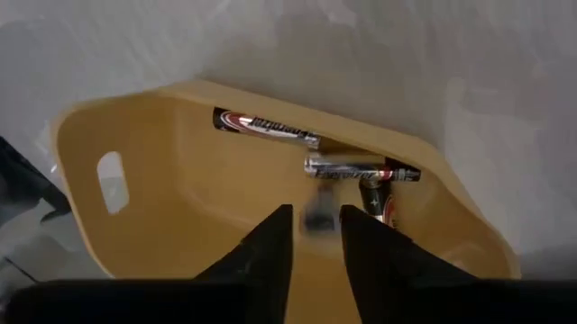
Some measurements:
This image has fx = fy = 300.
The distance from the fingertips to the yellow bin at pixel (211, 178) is 0.083 m.
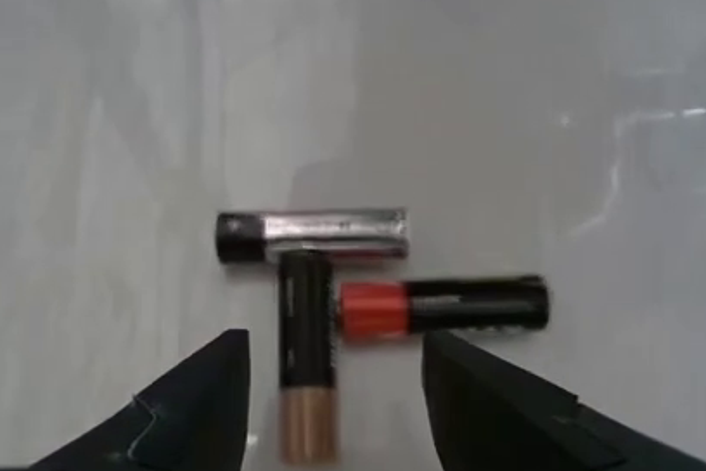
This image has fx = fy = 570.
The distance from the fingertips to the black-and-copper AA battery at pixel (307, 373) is 0.016 m.
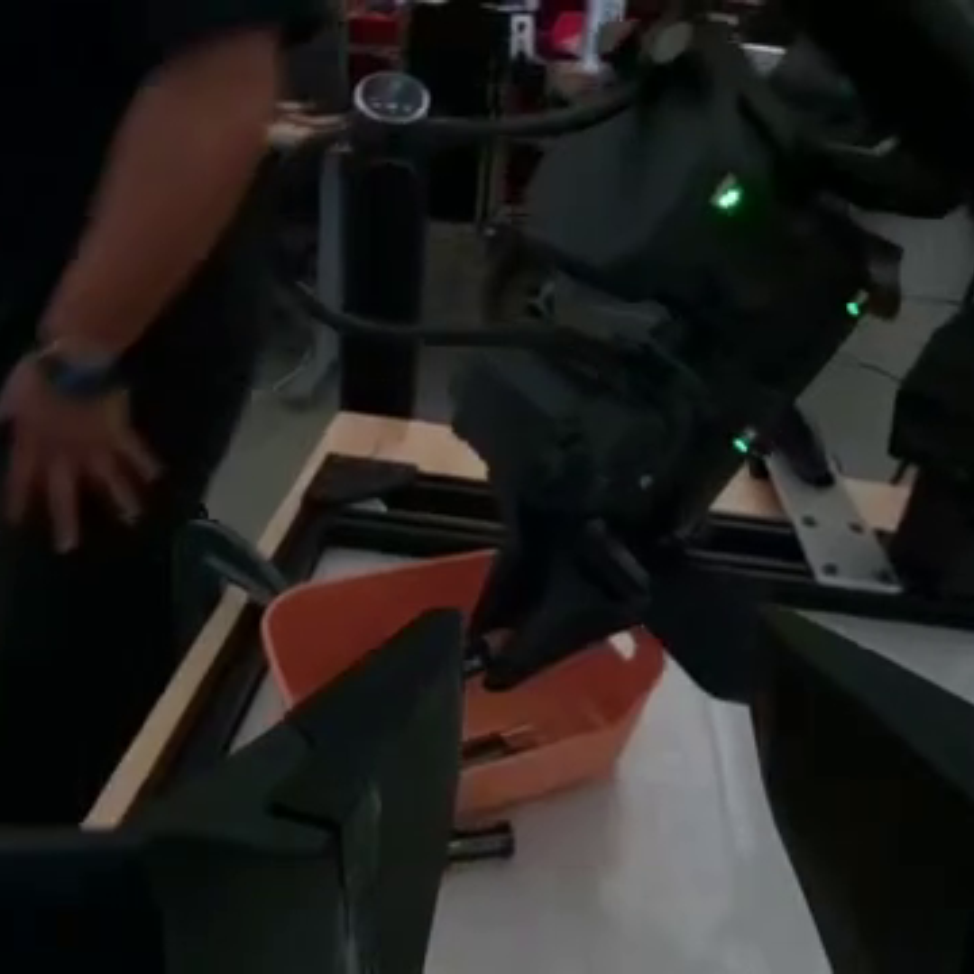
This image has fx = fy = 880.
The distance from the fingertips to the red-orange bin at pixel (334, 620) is 0.283 m.
